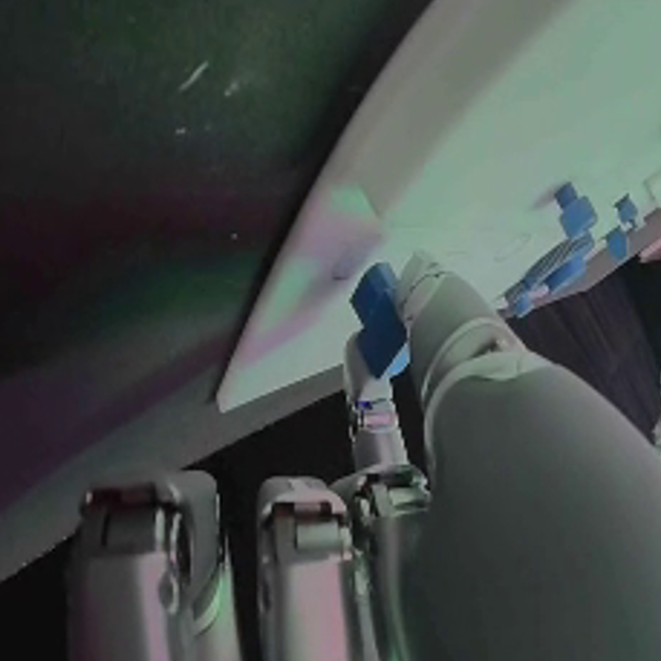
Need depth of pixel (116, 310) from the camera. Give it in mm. about 97 mm
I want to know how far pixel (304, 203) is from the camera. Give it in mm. about 105 mm
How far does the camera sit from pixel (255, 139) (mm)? about 80 mm
